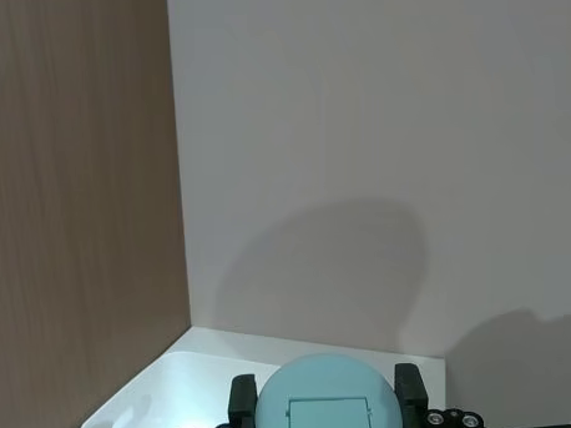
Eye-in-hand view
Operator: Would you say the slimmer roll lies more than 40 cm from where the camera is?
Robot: not in frame
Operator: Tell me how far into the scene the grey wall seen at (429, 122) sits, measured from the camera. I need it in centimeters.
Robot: 74.8
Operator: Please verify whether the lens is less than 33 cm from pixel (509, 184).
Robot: no
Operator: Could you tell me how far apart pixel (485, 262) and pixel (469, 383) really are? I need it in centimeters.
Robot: 22.7
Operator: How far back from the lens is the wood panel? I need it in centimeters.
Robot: 58.5
